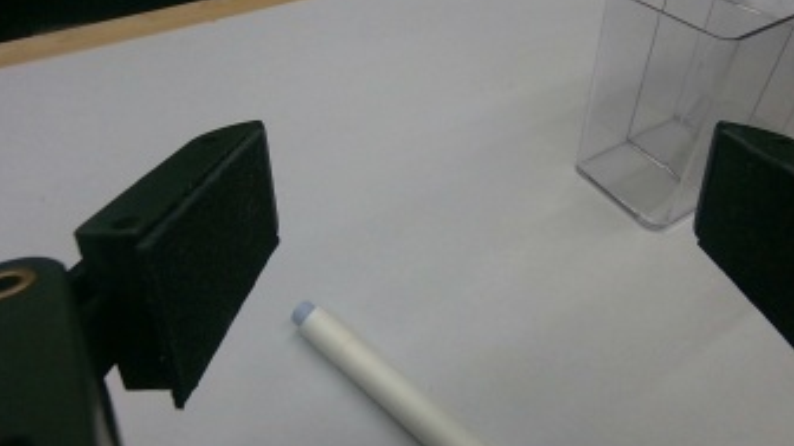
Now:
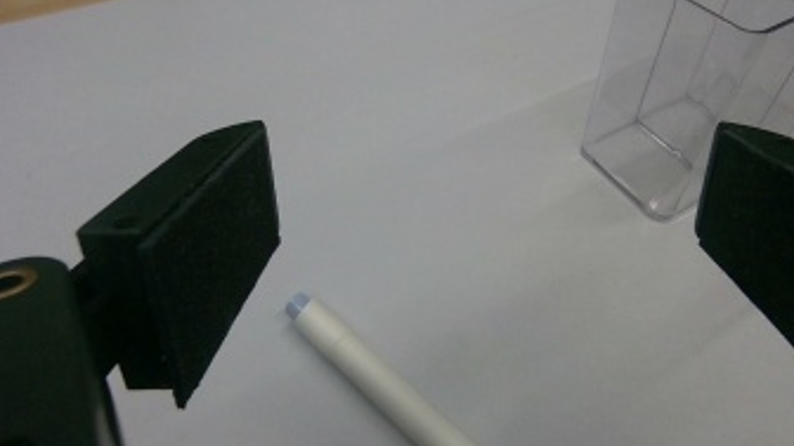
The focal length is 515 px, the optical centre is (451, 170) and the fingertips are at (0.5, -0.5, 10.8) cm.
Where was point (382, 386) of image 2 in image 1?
[387, 388]
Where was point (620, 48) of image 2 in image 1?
[608, 66]
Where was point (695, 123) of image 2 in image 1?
[681, 140]
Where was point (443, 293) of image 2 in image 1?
[445, 300]
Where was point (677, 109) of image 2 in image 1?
[663, 128]
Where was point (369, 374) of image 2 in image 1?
[374, 376]
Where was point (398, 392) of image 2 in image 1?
[403, 394]
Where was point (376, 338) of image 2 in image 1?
[380, 342]
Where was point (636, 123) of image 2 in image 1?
[628, 143]
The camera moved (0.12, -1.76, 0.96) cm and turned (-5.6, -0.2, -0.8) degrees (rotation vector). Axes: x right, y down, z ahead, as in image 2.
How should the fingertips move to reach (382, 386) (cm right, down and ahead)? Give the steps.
Match in image 1: (387, 388)
Lens distortion: small
Without the rotation = (387, 388) rotated by (5.6, 0.2, 0.8) degrees = (388, 330)
Parallax in y = 330 - 386 = -56 px
Pixels from centre = 330 - 170 = 160 px
Depth = (focal length × move down - pixels from centre × move ahead) / parallax = (515 × (-1.76) - 160 × 0.96) / (-56) = (-906.4 - 153.6) / (-56) = -1060 / (-56) = 18.9 cm
Right of the camera = (x - centre x) × depth / focal length = (382 - 451) × 18.9 / 515 = -2.5 cm
Down from the camera = (y - centre y) × depth / focal length = (386 - 170) × 18.9 / 515 = 7.9 cm
Offset = (right, down, depth) - fingertips = (-2.5, 7.9, 18.9) - (0.5, -0.5, 10.8) = (-3.0, 8.4, 8.1) cm
If I closed now, would that point be between the fingertips? no
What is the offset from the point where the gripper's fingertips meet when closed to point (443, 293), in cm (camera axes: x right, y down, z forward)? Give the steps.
Match in image 1: (445, 300)
Lens distortion: small
Without the rotation = (445, 300) rotated by (5.6, 0.2, 0.8) degrees = (445, 247)
Parallax in y = 247 - 293 = -46 px
Pixels from centre = 247 - 170 = 77 px
Depth = (focal length × move down - pixels from centre × move ahead) / parallax = (515 × (-1.76) - 77 × 0.96) / (-46) = (-906.4 - 73.92) / (-46) = -980.32 / (-46) = 21.3 cm
Right of the camera = (x - centre x) × depth / focal length = (443 - 451) × 21.3 / 515 = -0.3 cm
Down from the camera = (y - centre y) × depth / focal length = (293 - 170) × 21.3 / 515 = 5.1 cm
Offset = (right, down, depth) - fingertips = (-0.3, 5.1, 21.3) - (0.5, -0.5, 10.8) = (-0.8, 5.6, 10.5) cm
If I closed now, would that point be between the fingertips? no
